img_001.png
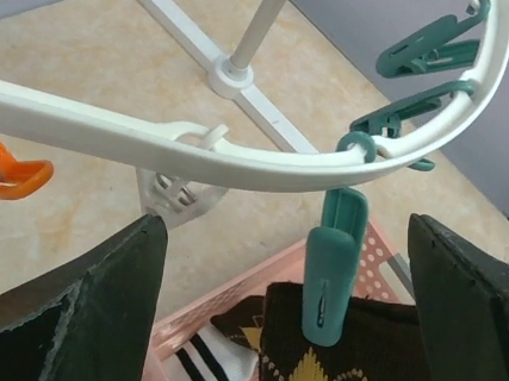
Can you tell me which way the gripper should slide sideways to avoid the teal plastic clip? left
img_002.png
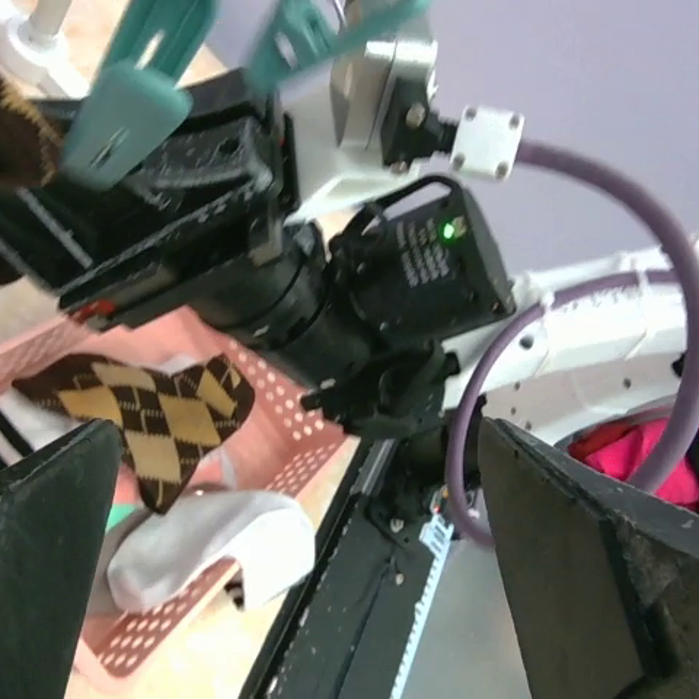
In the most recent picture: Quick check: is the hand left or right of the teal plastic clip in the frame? right
